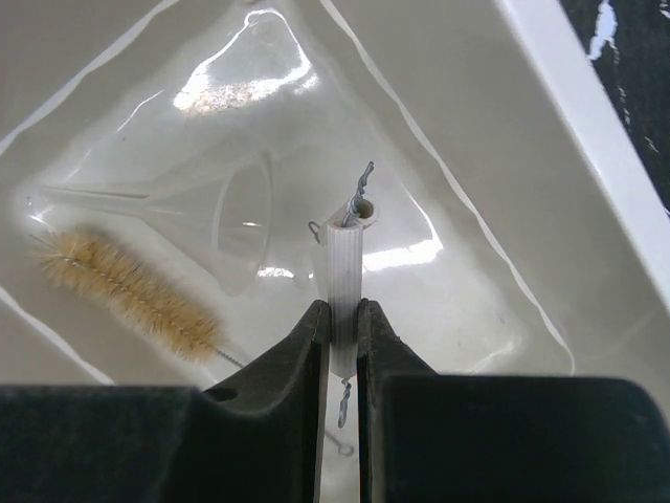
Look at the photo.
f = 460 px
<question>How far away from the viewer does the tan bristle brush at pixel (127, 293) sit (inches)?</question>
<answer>9.1</answer>
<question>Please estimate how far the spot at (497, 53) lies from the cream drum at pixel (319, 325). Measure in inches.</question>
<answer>not in frame</answer>
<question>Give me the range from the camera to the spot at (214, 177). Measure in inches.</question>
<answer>9.0</answer>
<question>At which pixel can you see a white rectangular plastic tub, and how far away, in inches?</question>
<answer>(594, 177), 4.0 in</answer>
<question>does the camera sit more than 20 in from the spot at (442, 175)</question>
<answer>no</answer>
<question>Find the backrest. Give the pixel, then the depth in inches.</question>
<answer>not visible</answer>
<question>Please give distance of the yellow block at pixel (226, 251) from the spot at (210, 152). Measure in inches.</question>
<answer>not in this picture</answer>
